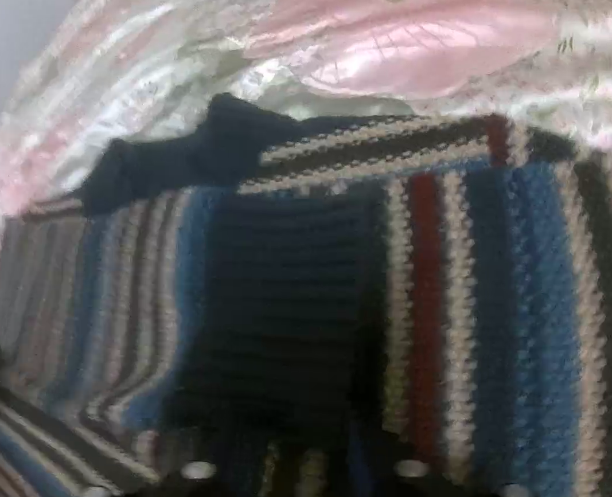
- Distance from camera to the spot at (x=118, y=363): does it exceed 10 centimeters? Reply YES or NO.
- YES
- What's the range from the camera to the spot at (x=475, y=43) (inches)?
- 6.0 inches
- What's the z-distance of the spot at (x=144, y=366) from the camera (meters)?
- 0.155 meters
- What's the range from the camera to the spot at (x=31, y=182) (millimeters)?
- 330 millimeters
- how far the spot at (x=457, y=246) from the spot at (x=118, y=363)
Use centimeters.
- 17.4 centimeters
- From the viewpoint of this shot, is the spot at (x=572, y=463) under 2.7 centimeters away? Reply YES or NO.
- NO
